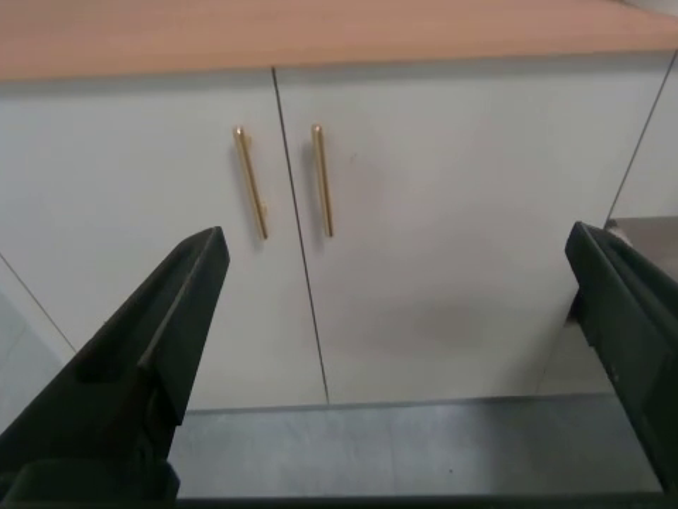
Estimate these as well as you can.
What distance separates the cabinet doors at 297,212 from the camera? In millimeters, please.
About 573 millimetres
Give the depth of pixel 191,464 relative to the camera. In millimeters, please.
About 941 millimetres
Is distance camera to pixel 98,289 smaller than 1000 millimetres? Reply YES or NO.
YES
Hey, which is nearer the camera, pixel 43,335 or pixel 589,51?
Pixel 589,51
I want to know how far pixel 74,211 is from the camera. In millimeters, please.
About 560 millimetres
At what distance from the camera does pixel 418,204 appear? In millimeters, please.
About 567 millimetres
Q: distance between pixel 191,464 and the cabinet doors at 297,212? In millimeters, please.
About 646 millimetres
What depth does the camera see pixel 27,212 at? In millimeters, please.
About 560 millimetres
